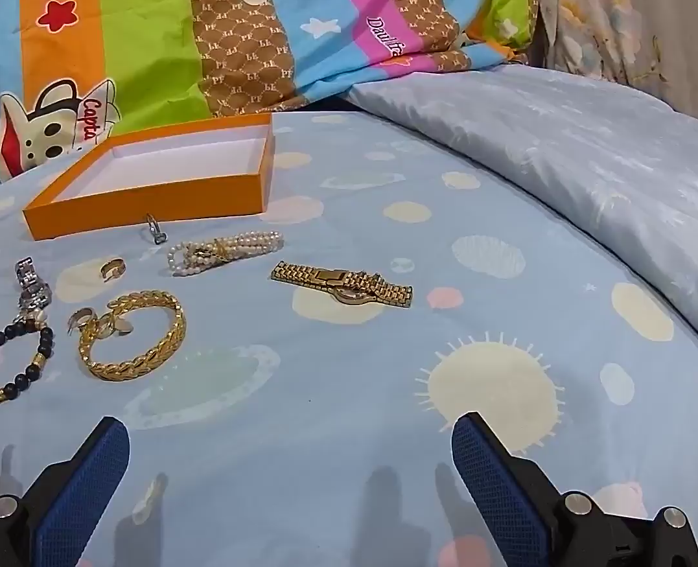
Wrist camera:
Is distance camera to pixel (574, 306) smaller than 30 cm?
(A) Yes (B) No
A
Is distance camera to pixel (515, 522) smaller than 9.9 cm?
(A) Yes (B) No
A
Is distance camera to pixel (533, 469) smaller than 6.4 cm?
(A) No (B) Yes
A
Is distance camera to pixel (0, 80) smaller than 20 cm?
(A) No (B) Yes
A
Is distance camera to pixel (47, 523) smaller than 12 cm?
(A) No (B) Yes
B
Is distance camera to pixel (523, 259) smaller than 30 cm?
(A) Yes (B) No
A
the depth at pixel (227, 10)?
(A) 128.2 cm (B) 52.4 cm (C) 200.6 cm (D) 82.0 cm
B
